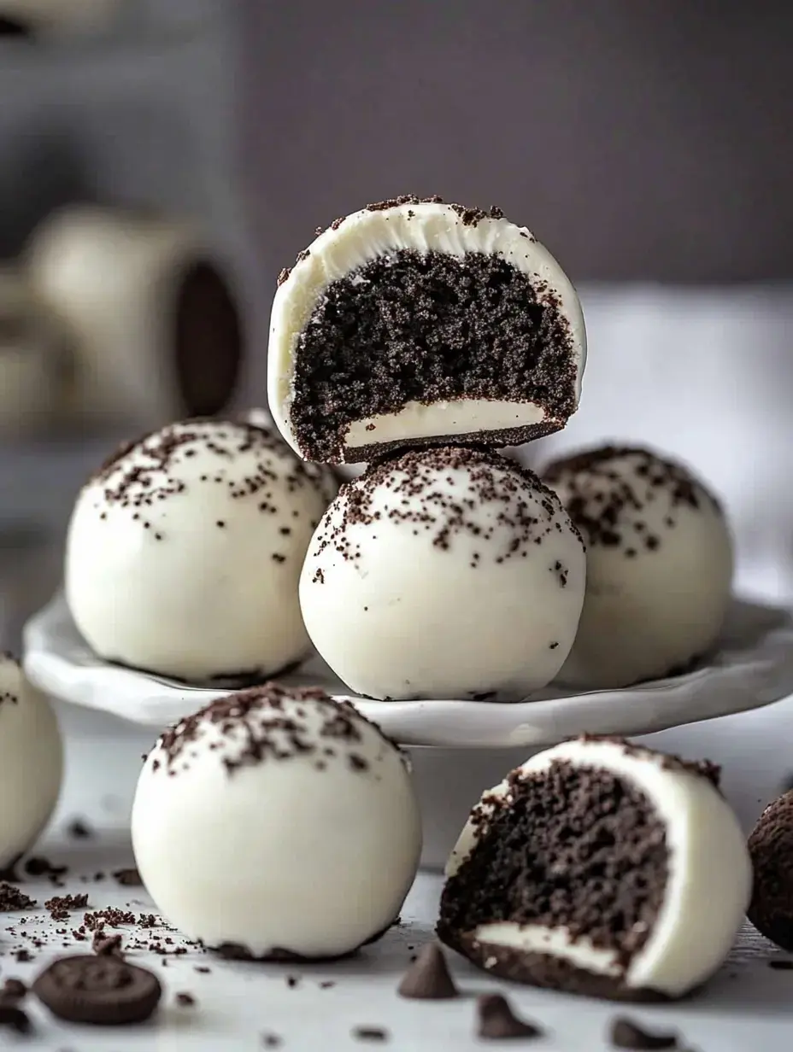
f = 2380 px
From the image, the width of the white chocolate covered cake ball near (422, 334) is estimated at 0.04 m.
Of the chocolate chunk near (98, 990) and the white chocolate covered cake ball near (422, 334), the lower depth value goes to the chocolate chunk.
